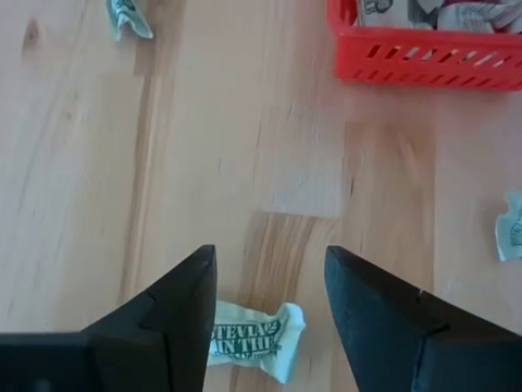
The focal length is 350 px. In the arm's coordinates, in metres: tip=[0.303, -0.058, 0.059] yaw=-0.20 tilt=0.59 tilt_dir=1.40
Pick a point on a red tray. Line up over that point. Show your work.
Red tray: at (470, 60)
Spot straight below the gripper: (265, 269)
Gap right in the image ≈ 0.079 m
Gap up in the image ≈ 0.077 m
Image right, in the arm's axes = (cos(yaw), sin(yaw)) = (cos(-0.20), sin(-0.20)) = (0.980, -0.199)
Image up, in the arm's axes = (-sin(yaw), cos(yaw)) = (0.199, 0.980)
Move = gap right * image right + gap up * image up = 0.079 * (0.980, -0.199) + 0.077 * (0.199, 0.980) = (0.093, 0.060) m
New position = tip + move = (0.303, -0.058) + (0.093, 0.060) = (0.396, 0.002) m
Length of the move = sqrt(0.093^2 + 0.060^2) = 0.111 m
Already lined up (within 0.02 m)? 0.111 >= 0.02, so no
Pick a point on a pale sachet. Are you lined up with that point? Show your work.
Pale sachet: at (255, 338)
Spot straight below the gripper: (265, 269)
Gap right in the image ≈ -0.005 m
Gap up in the image ≈ -0.029 m
Image right, in the arm's axes = (cos(yaw), sin(yaw)) = (cos(-0.20), sin(-0.20)) = (0.980, -0.199)
Image up, in the arm's axes = (-sin(yaw), cos(yaw)) = (0.199, 0.980)
Move = gap right * image right + gap up * image up = -0.005 * (0.980, -0.199) + (-0.029) * (0.199, 0.980) = (-0.011, -0.027) m
New position = tip + move = (0.303, -0.058) + (-0.011, -0.027) = (0.292, -0.085) m
Length of the move = sqrt((-0.011)^2 + (-0.027)^2) = 0.029 m
Lined up (within 0.02 m)? 0.029 >= 0.02, so no
